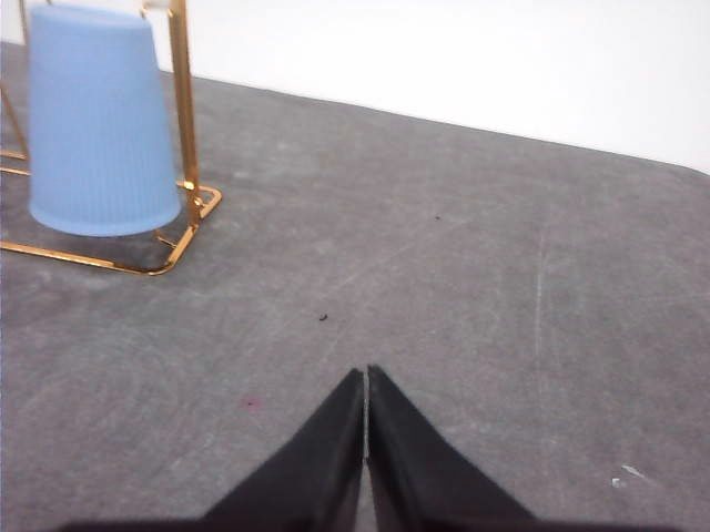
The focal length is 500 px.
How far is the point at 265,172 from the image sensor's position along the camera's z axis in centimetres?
47.7

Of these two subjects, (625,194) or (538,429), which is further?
(625,194)

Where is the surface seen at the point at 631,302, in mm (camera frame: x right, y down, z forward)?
(201, 28, 379)

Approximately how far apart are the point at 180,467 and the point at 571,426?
0.650ft

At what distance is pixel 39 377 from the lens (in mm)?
247

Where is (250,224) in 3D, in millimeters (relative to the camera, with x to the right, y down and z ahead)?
(-90, -32, 395)

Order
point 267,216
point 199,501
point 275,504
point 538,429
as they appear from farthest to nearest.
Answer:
point 267,216, point 538,429, point 199,501, point 275,504

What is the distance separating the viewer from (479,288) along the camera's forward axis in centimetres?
36.6

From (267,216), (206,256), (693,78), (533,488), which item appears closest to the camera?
(533,488)

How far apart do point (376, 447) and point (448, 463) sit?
0.019 metres

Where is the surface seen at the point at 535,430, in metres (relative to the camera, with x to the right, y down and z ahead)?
(0.089, 0.087, 0.264)

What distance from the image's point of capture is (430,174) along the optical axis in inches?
20.83

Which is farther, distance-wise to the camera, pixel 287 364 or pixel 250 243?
pixel 250 243

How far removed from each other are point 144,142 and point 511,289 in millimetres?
262

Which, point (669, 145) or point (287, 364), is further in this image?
point (669, 145)

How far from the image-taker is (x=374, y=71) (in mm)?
656

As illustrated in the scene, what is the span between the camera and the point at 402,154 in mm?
566

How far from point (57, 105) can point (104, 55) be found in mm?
35

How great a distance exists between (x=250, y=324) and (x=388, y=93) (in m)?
0.463

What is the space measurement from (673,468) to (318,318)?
0.680 ft

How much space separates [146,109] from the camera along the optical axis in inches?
10.67

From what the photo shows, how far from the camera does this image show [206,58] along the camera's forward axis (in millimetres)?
680

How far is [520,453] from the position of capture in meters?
0.251
